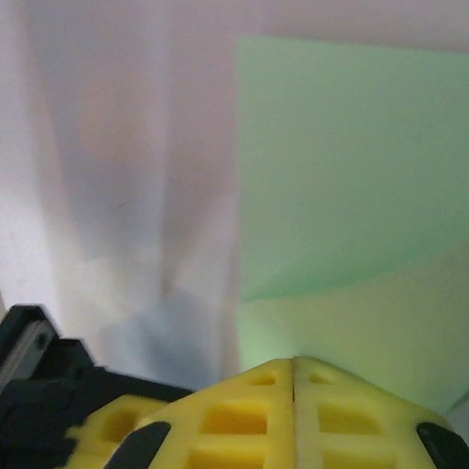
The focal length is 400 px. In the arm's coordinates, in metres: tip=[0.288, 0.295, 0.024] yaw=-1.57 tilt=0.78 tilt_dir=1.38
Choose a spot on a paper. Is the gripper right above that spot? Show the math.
Paper: at (410, 237)
Going straight down, the gripper lands at: (322, 360)
Gap right in the picture ≈ 0.021 m
Gap up in the picture ≈ 0.038 m
Picture right, in the arm's axes = (cos(yaw), sin(yaw)) = (cos(-1.57), sin(-1.57)) = (0.001, -1.000)
Picture up, in the arm's axes = (-sin(yaw), cos(yaw)) = (1.000, 0.001)
Move = gap right · picture right + gap up · picture up = 0.021 · (0.001, -1.000) + 0.038 · (1.000, 0.001) = (0.038, -0.021) m
Target = tip + move = (0.288, 0.295) + (0.038, -0.021) = (0.326, 0.274) m
Length of the move = √(0.038² + (-0.021)²) = 0.043 m
Lined up (within 0.02 m)? 0.043 ≥ 0.02, so no
